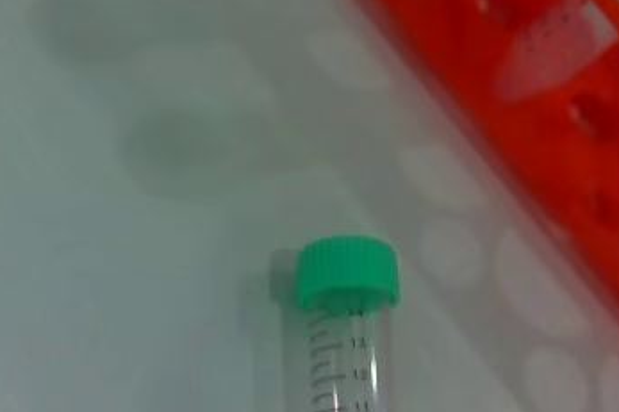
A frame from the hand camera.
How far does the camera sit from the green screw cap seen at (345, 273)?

about 21.1 cm

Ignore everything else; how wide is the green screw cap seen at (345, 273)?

about 2.0 cm

